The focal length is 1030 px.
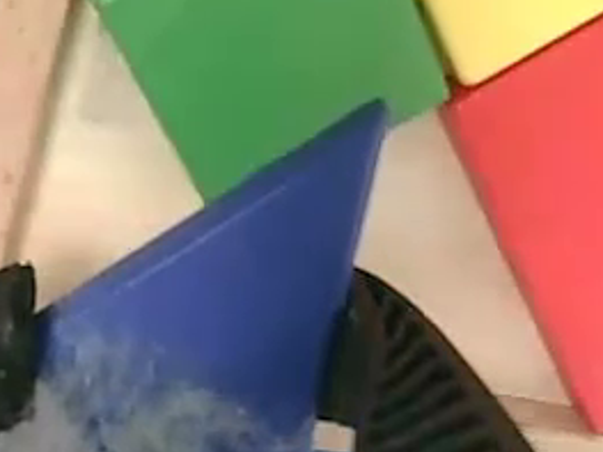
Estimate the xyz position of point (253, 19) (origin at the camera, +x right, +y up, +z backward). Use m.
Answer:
(-0.006, 0.026, -0.128)

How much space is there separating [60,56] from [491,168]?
2.45 inches

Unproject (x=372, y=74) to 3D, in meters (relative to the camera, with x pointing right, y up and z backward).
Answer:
(0.009, 0.020, -0.136)

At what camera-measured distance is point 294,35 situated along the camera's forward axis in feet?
0.430

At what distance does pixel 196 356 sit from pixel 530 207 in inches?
2.22

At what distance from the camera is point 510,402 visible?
0.177 m

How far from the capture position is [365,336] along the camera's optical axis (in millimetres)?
121

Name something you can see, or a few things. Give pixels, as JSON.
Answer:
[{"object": "blue triangle", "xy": [214, 393]}]

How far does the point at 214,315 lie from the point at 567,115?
0.058 m

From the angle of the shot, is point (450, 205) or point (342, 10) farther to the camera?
point (450, 205)

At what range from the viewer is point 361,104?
0.138 metres

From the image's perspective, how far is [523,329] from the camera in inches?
6.83

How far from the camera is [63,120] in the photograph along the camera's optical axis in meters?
0.136

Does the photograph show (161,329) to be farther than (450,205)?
No

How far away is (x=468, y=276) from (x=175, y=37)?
6.5cm

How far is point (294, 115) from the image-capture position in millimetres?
136

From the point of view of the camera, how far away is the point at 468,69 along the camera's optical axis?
14.0 centimetres
